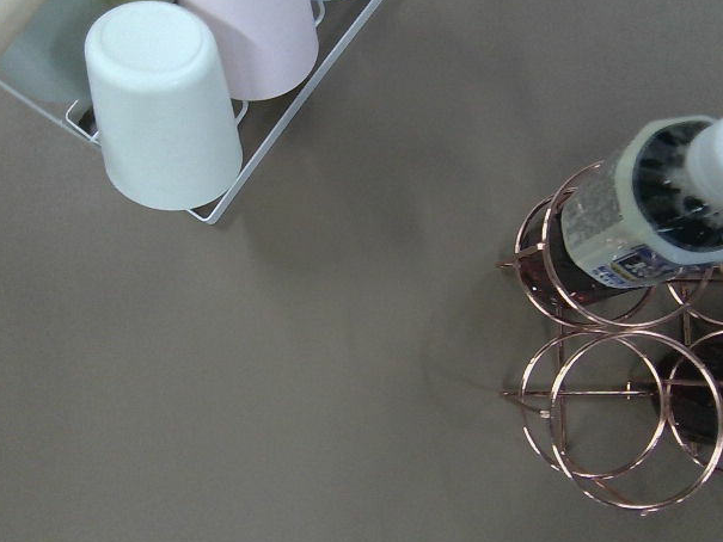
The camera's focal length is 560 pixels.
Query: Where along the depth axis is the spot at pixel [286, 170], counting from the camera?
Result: 38.9 centimetres
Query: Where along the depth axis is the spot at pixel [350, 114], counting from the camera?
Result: 39.0 centimetres
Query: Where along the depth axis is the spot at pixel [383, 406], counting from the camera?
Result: 37.4 centimetres
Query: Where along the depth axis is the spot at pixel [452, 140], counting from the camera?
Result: 38.5 centimetres
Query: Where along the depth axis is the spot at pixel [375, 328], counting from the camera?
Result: 37.8 centimetres
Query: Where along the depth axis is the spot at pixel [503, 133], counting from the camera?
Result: 38.3 centimetres
